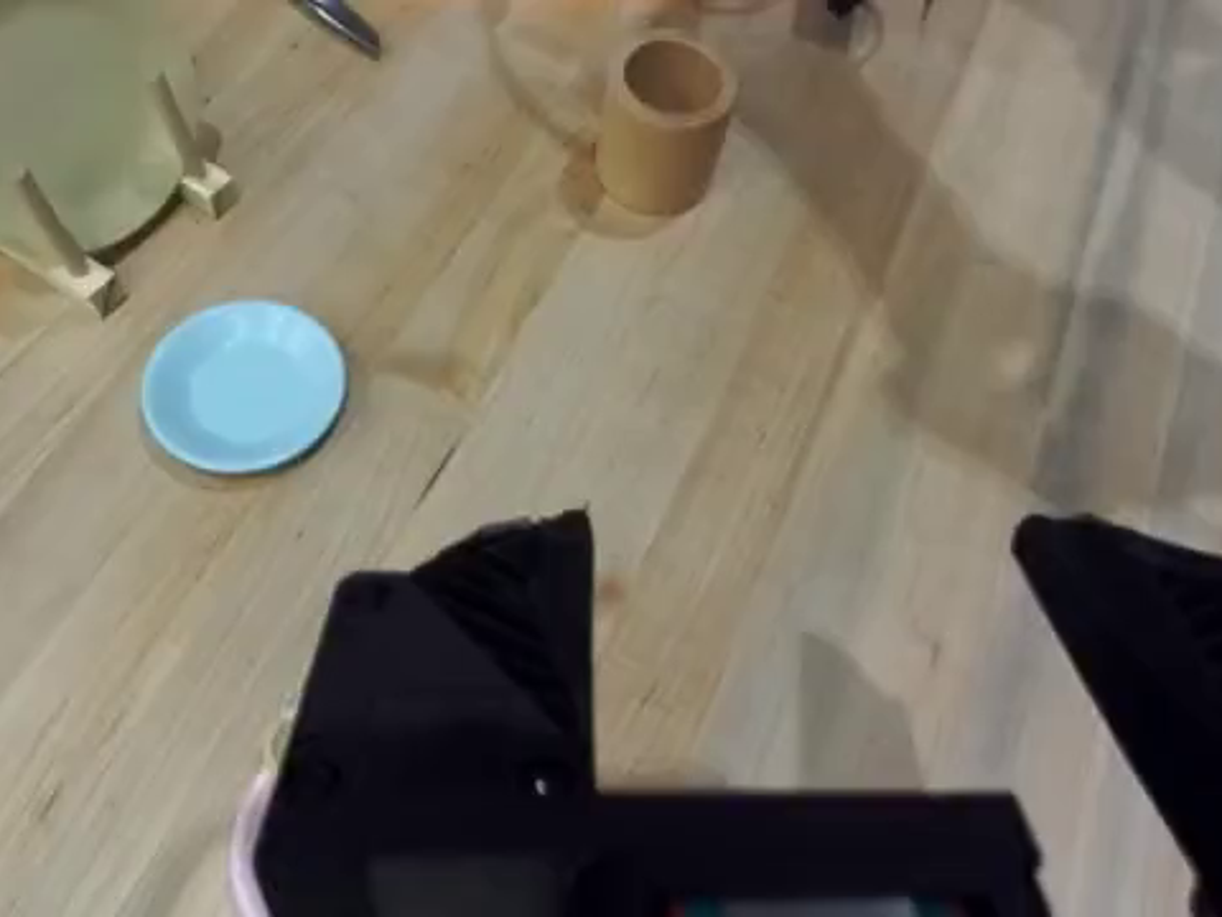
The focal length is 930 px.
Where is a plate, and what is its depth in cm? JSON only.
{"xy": [243, 385], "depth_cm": 37.5}
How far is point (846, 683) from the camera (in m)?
0.353
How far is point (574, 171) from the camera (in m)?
0.447
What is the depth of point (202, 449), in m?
0.357
